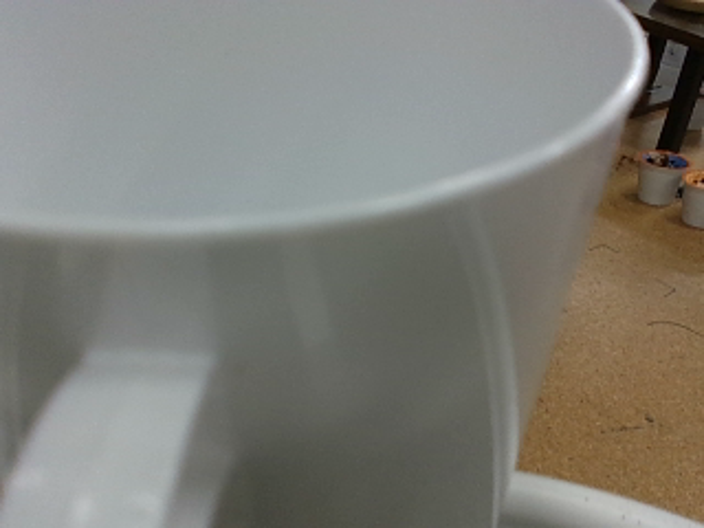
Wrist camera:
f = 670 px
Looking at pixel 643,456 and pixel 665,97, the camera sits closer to pixel 643,456.
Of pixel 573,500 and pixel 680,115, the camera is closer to pixel 573,500.
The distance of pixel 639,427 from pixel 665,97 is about 69cm.
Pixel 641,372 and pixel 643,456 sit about 8cm from each other.
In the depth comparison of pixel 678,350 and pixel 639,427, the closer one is pixel 639,427.
